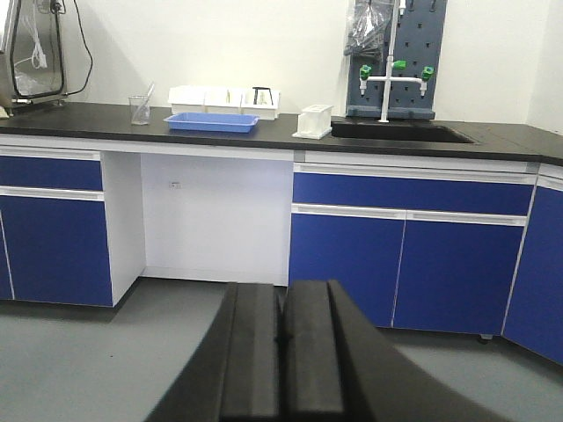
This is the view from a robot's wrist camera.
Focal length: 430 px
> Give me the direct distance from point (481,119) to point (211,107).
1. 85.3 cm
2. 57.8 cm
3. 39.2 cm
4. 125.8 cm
4. 125.8 cm
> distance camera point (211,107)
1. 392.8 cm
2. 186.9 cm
2. 186.9 cm
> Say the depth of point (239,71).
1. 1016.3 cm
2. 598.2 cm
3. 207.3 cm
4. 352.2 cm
3. 207.3 cm
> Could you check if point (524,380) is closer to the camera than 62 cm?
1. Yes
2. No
2. No
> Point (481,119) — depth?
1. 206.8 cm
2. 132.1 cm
1. 206.8 cm
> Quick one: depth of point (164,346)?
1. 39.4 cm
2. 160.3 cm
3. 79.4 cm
2. 160.3 cm
